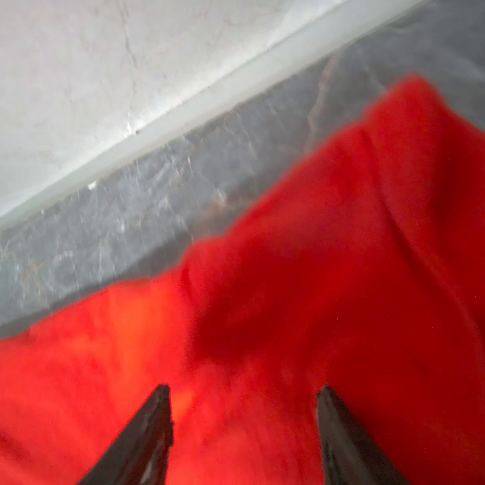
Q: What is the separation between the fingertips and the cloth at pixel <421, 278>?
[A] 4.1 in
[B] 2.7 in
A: B
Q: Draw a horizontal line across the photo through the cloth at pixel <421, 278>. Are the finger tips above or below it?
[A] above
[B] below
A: B
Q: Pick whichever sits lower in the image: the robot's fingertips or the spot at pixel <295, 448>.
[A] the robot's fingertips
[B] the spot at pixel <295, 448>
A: B
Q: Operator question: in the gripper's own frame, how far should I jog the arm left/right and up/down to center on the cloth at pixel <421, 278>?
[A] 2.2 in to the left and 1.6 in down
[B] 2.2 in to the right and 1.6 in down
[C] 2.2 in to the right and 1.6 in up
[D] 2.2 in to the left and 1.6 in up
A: C
